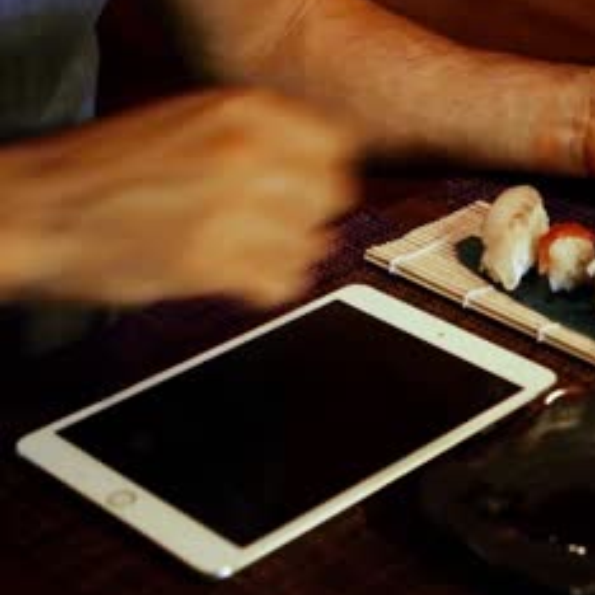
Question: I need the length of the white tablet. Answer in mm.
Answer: 209

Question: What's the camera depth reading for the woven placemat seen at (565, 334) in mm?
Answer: 1106

